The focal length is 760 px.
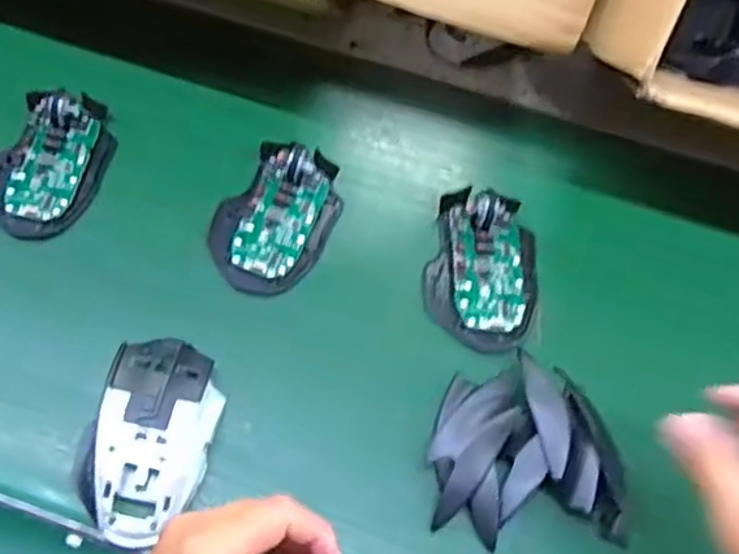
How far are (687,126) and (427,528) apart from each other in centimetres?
39.0

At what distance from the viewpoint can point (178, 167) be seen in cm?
62.3

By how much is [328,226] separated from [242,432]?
0.151 meters

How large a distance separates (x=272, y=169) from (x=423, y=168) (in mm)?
112

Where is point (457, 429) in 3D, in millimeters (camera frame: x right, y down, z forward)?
(48, 88, 443)

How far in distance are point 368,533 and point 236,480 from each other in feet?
0.268

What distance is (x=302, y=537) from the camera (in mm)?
351

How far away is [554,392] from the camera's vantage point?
1.521 feet

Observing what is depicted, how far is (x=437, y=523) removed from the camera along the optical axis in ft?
1.415

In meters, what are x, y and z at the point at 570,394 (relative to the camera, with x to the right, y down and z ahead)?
(0.115, 0.070, 0.462)

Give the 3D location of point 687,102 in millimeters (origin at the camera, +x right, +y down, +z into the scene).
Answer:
(185, -103, 478)

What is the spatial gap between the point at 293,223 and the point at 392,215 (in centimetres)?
8.0

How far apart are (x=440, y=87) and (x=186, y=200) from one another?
0.229 metres

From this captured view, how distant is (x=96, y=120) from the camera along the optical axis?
520 mm

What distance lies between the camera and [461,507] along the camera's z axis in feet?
1.431

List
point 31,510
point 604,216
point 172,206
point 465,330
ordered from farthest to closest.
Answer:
1. point 172,206
2. point 604,216
3. point 465,330
4. point 31,510

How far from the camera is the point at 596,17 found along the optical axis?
0.507 metres

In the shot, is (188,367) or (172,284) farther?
(172,284)

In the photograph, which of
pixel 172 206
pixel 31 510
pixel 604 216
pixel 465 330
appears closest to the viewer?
pixel 31 510

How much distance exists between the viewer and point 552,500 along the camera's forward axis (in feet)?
1.495

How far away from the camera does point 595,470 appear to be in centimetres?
44.6

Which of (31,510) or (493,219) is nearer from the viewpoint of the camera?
(31,510)
